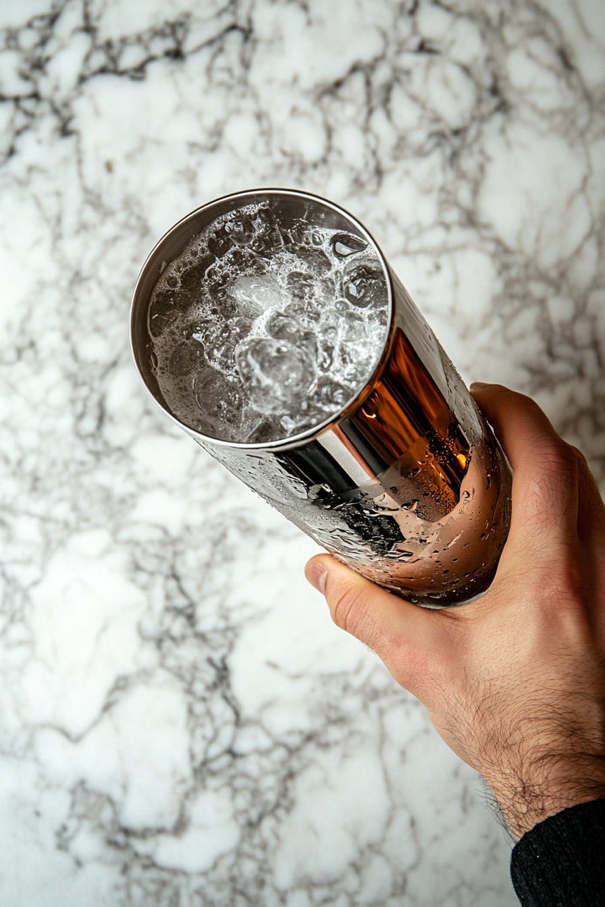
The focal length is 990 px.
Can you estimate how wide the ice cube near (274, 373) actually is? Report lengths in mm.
24 millimeters
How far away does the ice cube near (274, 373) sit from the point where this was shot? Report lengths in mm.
325 millimeters
